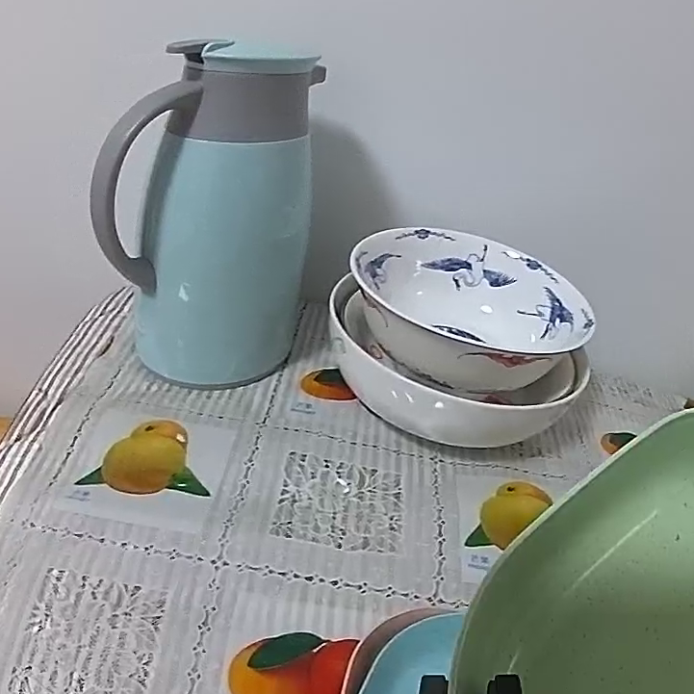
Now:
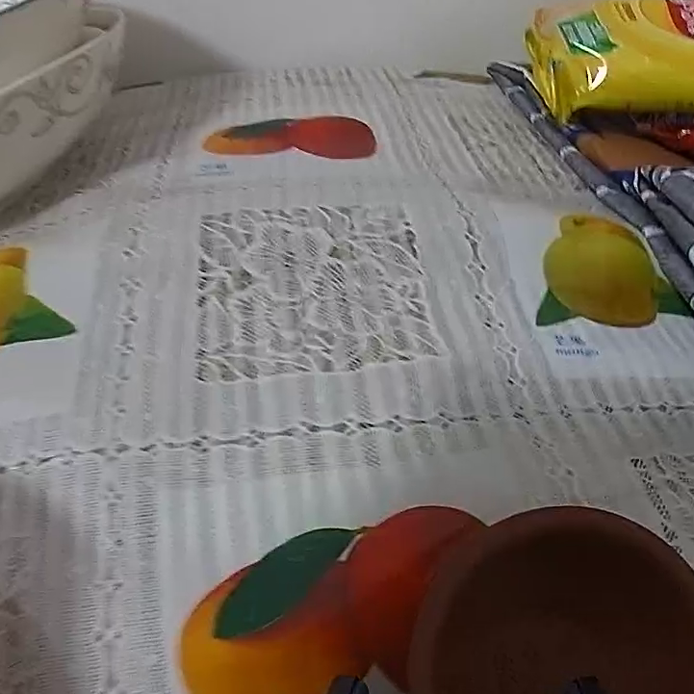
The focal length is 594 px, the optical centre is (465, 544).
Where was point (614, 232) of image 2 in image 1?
out of view
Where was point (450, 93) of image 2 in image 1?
out of view
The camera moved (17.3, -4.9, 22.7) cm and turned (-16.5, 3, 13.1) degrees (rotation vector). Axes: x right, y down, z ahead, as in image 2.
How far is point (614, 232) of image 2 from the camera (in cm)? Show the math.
Same point in image 1: out of view, so can't triangulate
Estimated depth: about 22.4 cm
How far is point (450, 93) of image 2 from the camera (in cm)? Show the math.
Same point in image 1: out of view, so can't triangulate
Estimated depth: about 28.0 cm
